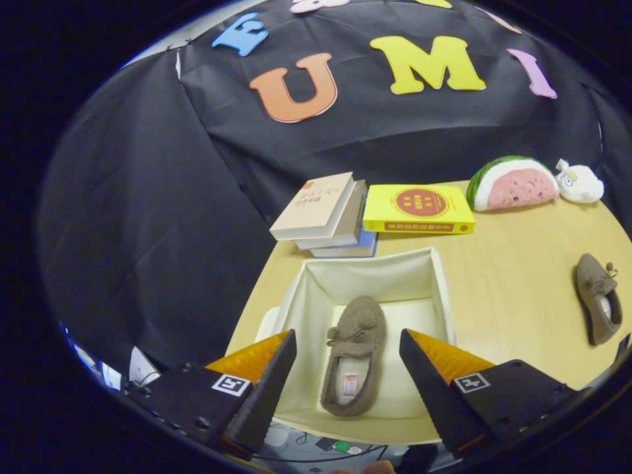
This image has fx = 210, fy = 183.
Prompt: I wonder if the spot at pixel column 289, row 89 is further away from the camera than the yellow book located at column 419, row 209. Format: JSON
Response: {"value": true}

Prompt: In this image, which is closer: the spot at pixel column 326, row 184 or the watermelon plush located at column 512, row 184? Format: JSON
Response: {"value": "watermelon plush located at column 512, row 184"}

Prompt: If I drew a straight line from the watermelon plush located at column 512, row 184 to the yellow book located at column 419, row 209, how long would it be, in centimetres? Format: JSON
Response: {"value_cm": 27.6}

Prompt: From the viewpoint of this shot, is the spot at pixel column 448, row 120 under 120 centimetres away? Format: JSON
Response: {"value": true}

